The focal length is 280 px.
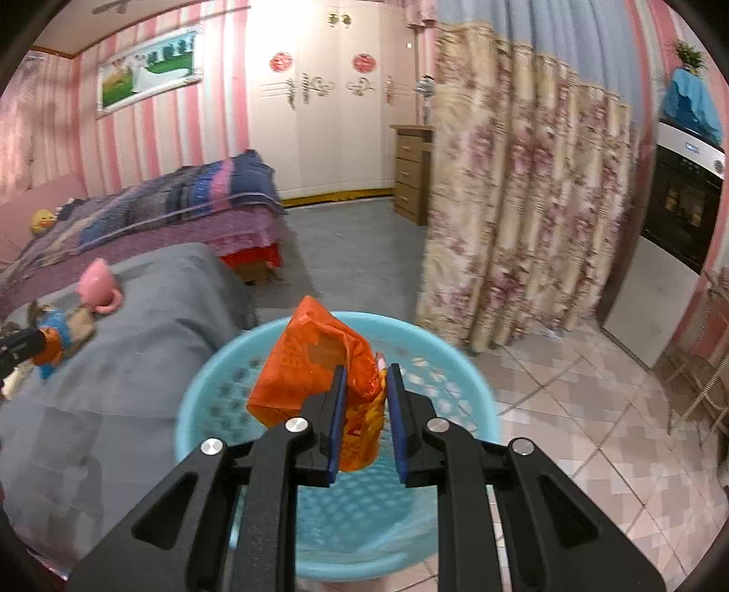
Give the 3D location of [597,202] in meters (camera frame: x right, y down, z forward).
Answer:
(0.746, -0.309, 0.629)

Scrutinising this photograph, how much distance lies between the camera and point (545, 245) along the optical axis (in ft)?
2.242

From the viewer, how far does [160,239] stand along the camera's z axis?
3.072 ft

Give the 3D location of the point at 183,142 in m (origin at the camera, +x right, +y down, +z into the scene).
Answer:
(-1.900, -1.639, 2.133)

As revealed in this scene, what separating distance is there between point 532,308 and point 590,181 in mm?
472

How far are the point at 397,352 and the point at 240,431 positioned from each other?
7.34 inches

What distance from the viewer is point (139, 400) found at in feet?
0.636

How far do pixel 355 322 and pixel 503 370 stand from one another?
76.0cm

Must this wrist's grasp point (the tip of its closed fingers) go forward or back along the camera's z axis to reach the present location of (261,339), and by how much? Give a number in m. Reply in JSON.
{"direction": "forward", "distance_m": 0.141}

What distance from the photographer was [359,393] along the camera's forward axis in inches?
4.39

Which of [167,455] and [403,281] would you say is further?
[403,281]

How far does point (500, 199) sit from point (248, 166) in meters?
1.251

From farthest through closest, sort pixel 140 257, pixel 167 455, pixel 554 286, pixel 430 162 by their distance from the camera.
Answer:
pixel 430 162 → pixel 554 286 → pixel 140 257 → pixel 167 455

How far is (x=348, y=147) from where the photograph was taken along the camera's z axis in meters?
2.320

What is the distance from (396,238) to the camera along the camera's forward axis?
1785 millimetres

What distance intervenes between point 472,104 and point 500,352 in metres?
0.797

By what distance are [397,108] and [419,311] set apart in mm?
2369

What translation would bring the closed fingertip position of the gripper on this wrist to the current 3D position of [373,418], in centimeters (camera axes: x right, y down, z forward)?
(0.2, 1.3, -2.0)

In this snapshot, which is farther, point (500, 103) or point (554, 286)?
point (554, 286)

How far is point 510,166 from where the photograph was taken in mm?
541

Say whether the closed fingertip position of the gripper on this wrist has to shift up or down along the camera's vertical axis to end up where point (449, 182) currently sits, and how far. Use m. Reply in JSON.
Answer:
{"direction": "up", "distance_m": 0.298}

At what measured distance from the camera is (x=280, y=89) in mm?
1810

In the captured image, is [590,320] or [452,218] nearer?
[452,218]

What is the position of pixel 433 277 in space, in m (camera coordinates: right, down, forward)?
(0.177, -0.057, 0.717)

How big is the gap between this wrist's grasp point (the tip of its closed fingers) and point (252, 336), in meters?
0.177

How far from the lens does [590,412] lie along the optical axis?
25.71 inches

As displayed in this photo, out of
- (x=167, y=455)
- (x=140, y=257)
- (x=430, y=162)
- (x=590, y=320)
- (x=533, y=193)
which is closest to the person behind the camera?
(x=167, y=455)
